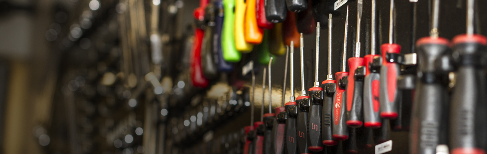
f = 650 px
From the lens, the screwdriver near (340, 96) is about 1.05 m away.
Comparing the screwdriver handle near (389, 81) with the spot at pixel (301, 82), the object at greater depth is the spot at pixel (301, 82).
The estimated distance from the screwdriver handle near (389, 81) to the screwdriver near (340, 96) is 0.12 m.
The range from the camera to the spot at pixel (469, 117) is 0.81 m.
